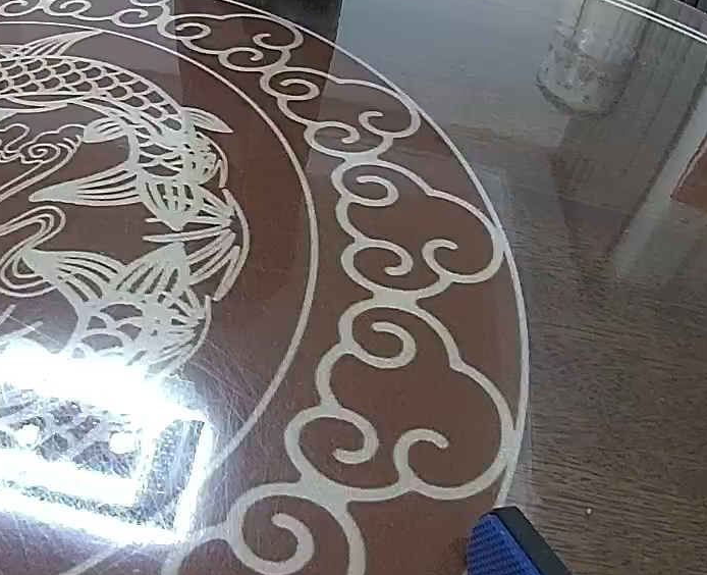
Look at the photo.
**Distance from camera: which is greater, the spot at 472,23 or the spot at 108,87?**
The more distant is the spot at 472,23.

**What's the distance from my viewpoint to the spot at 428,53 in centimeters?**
Depth: 25.2 centimeters.

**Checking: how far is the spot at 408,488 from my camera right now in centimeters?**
Roughly 12.8 centimeters.

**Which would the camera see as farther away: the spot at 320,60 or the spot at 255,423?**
That would be the spot at 320,60.

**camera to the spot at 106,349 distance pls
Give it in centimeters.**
Roughly 13.4 centimeters from the viewpoint.

